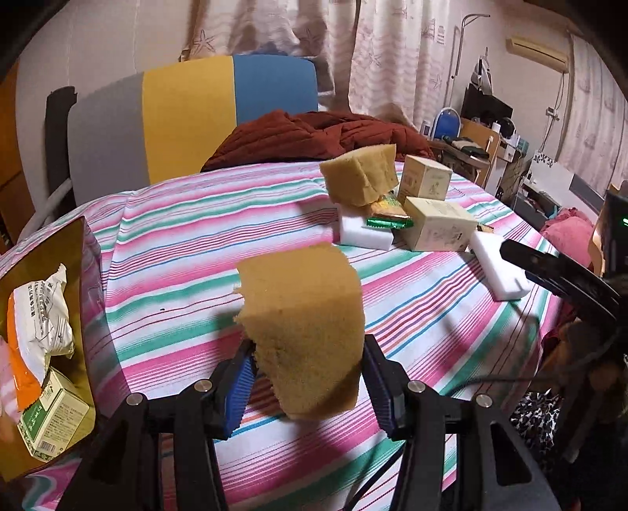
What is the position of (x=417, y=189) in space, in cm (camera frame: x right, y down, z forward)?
(14.0, -11.0, 27.6)

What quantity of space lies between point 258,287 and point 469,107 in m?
2.610

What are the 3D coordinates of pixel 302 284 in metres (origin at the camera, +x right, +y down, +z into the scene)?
(-0.003, 0.004, 0.104)

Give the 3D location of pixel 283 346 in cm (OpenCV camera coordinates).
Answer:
(-1.1, 3.0, 9.8)

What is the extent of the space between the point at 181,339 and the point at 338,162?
0.784 feet

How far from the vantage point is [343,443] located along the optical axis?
11.5cm

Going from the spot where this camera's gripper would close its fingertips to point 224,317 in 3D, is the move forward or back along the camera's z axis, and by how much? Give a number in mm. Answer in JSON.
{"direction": "forward", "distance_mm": 46}

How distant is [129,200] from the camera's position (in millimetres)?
313

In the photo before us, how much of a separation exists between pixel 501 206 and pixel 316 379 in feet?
2.229

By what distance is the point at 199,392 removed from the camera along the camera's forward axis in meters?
0.071

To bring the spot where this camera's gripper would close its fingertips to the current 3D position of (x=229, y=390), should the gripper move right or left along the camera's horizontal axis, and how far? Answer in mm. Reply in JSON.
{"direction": "left", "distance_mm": 28}

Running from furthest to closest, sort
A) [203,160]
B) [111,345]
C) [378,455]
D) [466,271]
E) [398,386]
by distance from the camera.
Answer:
[203,160]
[466,271]
[111,345]
[378,455]
[398,386]

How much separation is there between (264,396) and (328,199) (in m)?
0.291

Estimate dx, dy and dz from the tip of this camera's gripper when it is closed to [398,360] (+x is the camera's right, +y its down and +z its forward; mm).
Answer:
(66, 28, 30)

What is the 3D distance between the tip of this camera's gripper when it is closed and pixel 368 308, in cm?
8.5

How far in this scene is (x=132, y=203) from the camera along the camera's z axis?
31.0 cm

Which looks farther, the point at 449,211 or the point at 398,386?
the point at 449,211

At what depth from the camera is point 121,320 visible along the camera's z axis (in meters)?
0.158

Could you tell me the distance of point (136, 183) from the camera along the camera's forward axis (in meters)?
0.713

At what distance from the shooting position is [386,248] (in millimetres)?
264

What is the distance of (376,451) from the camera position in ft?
0.363

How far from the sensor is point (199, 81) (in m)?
0.628

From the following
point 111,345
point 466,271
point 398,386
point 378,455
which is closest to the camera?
point 398,386

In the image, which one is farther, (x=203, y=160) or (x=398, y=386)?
(x=203, y=160)

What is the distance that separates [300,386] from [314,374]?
0.010 meters

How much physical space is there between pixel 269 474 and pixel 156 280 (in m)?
0.190
